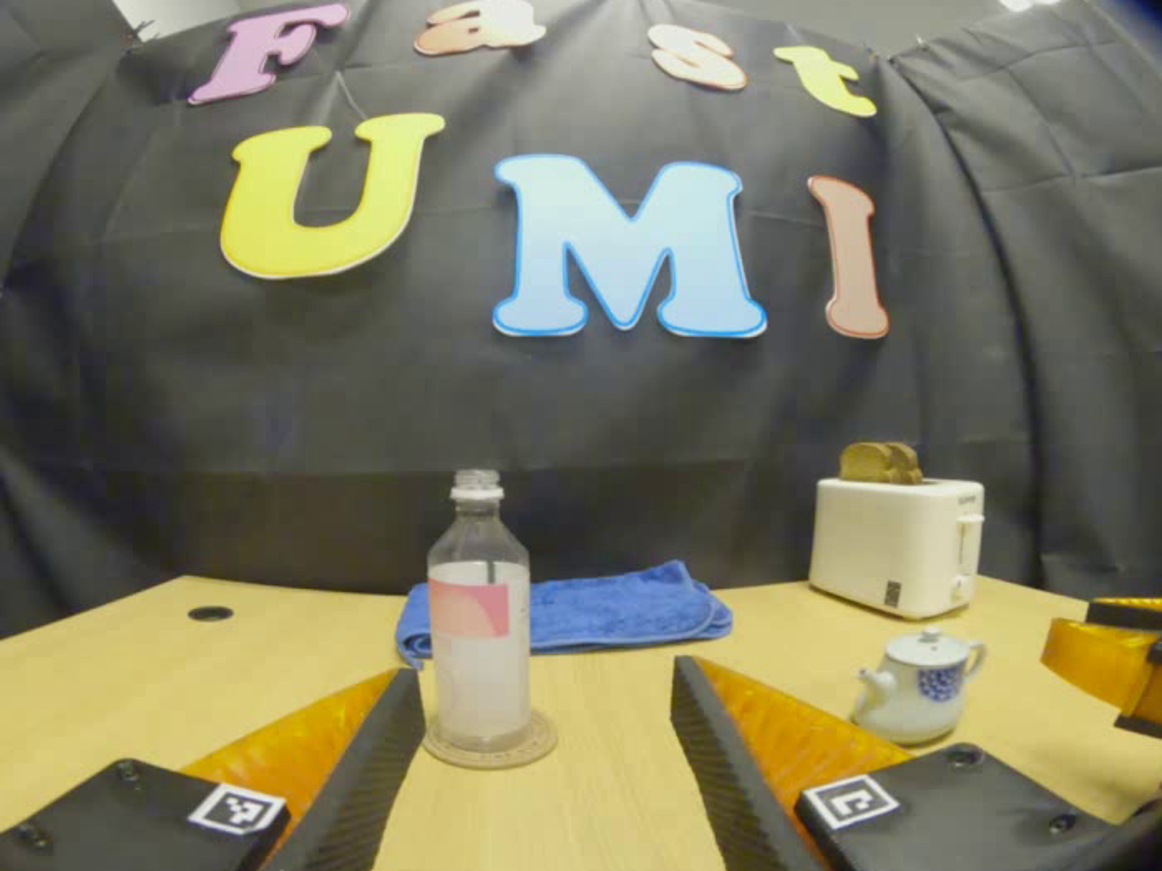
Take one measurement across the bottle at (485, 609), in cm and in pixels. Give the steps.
Physical span ≈ 5.9 cm
Edges: (430, 611), (527, 609)
Span in the image = √((527 − 430)² + (611 − 609)²) = 97 px
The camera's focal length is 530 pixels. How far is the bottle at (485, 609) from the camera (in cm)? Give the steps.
Depth = focal length × physical span ÷ span in the image = 530 × 5.9 ÷ 97 = 32.2 cm
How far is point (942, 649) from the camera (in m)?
0.243
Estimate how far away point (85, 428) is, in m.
0.612
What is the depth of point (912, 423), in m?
0.721
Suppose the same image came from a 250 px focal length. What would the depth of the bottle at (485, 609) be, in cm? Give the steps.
Depth = focal length × physical span ÷ span in the image = 250 × 5.9 ÷ 97 = 15.2 cm
